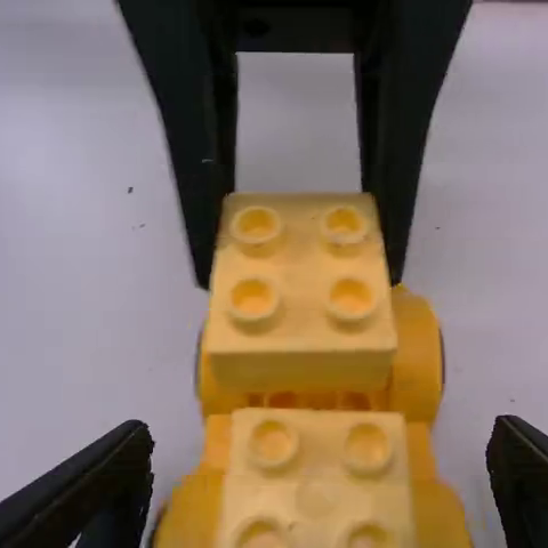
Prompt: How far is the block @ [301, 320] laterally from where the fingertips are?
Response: 0.4 cm left or so.

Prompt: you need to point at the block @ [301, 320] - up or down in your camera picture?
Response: The answer is up.

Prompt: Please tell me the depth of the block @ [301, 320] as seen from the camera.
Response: The camera is 7.7 cm from the block @ [301, 320].

